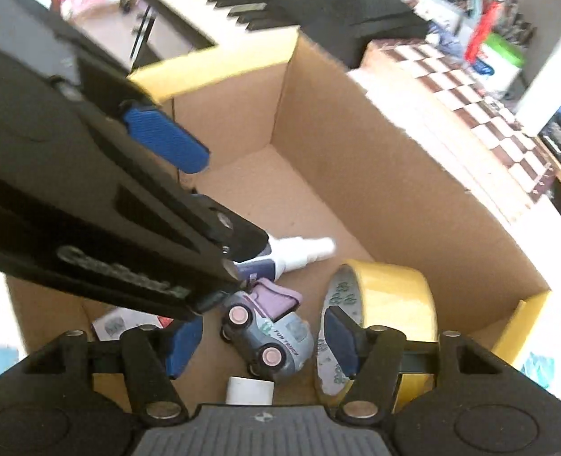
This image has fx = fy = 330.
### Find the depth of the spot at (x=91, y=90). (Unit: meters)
0.106 meters.

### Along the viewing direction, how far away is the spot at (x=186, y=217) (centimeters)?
8.1 centimeters.

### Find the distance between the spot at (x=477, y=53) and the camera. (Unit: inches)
15.7 inches.

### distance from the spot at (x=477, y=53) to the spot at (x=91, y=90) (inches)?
20.7 inches.

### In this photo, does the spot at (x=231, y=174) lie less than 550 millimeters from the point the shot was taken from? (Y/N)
Y.

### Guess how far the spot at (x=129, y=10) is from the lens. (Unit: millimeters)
1798 millimeters.

